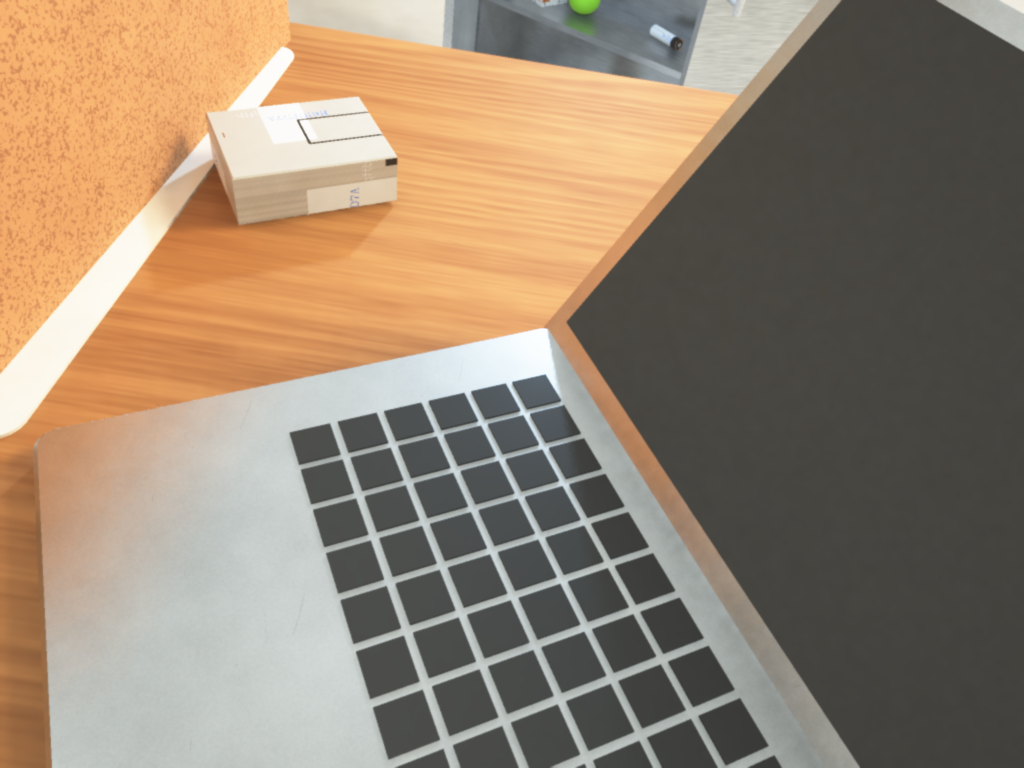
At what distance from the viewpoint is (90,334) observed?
13.95 inches

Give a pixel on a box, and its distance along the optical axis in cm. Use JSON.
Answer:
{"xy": [301, 159], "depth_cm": 41.5}

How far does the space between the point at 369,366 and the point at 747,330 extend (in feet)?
0.510

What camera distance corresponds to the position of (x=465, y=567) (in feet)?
0.925

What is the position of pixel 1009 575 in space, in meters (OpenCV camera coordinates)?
(0.139, 0.053, 0.225)

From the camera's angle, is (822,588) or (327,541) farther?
(327,541)

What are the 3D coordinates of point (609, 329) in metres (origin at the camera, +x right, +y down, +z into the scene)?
(0.042, -0.023, 0.347)

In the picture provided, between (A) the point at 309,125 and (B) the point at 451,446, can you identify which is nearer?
(B) the point at 451,446

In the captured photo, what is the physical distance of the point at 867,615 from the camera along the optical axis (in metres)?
0.249

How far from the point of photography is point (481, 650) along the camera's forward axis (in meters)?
0.262

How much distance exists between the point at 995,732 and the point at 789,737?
0.193 feet

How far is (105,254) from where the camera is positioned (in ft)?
1.277

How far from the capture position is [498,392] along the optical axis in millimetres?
341

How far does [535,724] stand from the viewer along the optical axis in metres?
0.247

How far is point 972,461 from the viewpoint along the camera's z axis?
0.237 meters

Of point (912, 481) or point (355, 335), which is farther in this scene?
point (355, 335)

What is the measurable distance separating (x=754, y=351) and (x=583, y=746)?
0.485 feet

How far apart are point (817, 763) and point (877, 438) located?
103mm
